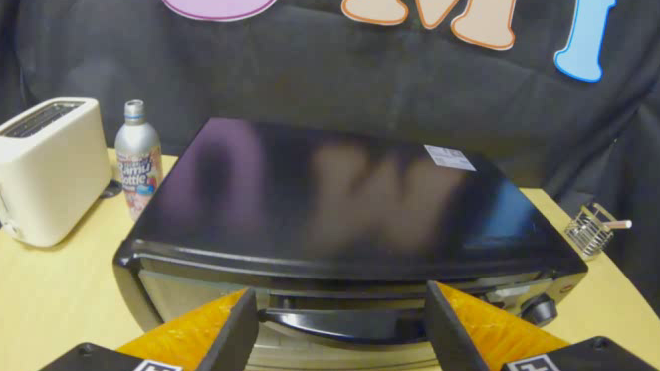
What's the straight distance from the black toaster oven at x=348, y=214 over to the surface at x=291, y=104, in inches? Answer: about 17.1 in
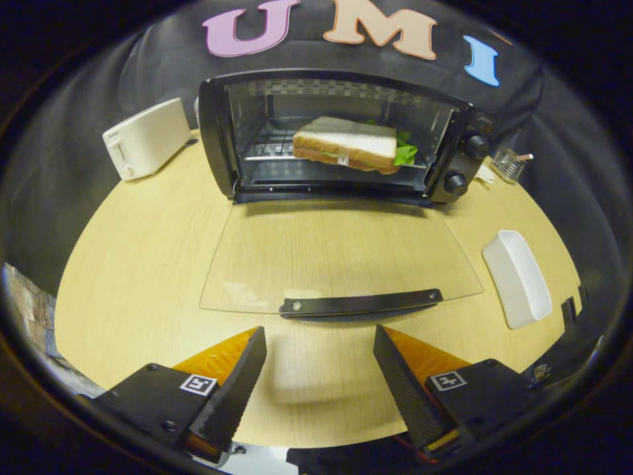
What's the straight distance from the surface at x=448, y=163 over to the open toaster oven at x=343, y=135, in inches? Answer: about 5.3 in
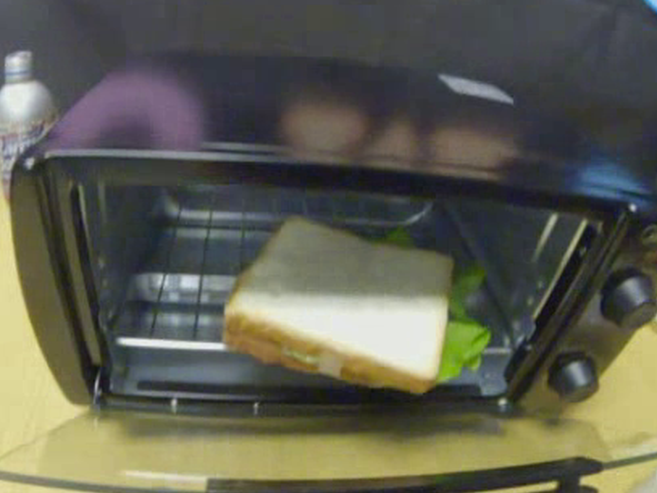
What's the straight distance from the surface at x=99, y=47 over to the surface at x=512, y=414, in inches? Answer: about 25.9 in
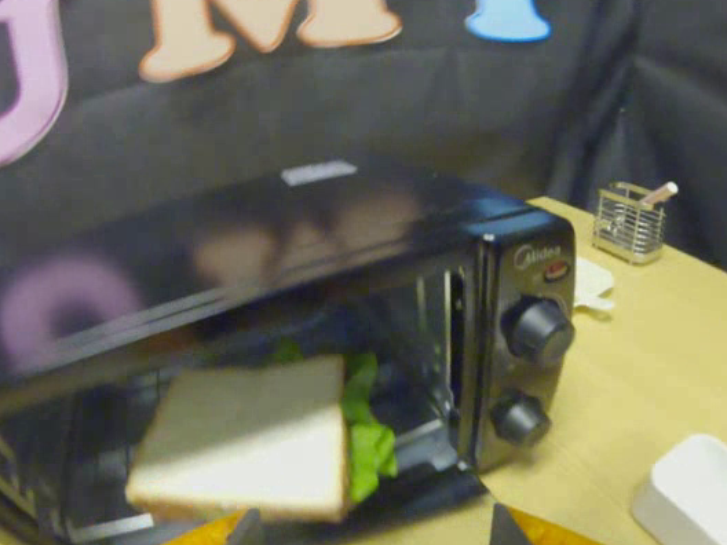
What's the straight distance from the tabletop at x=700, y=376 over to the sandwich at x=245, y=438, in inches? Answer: about 15.3 in
